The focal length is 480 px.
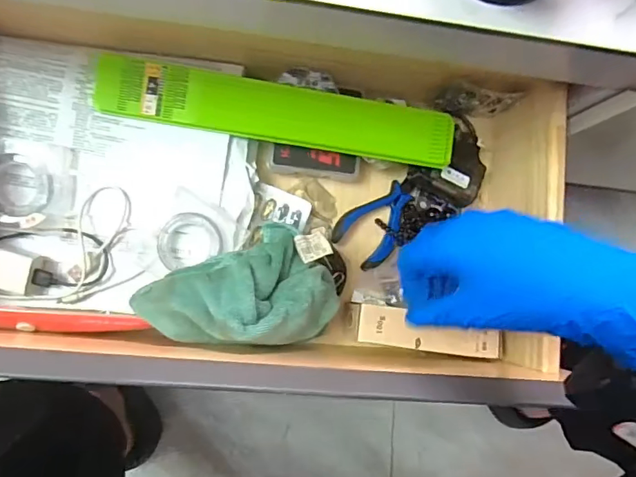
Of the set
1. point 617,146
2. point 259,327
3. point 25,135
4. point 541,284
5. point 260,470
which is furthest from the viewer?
point 617,146

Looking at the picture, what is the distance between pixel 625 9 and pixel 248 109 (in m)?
0.266

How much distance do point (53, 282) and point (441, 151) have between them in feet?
1.146

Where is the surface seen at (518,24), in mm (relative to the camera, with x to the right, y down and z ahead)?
(111, -119, 269)

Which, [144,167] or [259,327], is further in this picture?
[144,167]

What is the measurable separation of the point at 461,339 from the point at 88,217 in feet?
1.069

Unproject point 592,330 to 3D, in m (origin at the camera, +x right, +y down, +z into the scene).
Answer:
(0.133, 0.045, 0.237)

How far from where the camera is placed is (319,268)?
36.7 cm

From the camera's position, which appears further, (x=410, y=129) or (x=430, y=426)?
(x=430, y=426)

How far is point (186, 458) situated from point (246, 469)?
82 millimetres

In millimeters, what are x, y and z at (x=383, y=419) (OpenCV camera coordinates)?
(94, 260, 687)

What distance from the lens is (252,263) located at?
34.4 centimetres

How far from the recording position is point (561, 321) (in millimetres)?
247

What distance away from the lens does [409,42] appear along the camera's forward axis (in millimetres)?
459

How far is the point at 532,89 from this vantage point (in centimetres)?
42.1

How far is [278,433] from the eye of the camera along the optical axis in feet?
2.172

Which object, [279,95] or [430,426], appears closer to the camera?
[279,95]

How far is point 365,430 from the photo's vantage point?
2.244ft

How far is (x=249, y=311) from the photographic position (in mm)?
330

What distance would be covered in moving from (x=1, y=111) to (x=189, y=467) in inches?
19.25

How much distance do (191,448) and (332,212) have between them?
1.313 ft

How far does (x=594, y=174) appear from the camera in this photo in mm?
881

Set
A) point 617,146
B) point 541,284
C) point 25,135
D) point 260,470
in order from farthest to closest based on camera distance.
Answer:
point 617,146 > point 260,470 > point 25,135 > point 541,284
